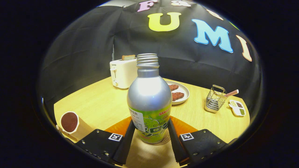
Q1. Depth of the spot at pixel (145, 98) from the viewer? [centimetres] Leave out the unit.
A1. 7.9

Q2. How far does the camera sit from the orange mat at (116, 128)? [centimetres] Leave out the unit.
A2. 9.0

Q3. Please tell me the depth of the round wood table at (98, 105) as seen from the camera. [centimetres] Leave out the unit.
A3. 28.4

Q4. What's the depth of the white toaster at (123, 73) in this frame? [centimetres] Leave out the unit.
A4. 37.1

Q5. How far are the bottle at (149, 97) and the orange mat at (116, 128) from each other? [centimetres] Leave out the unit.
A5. 7.8

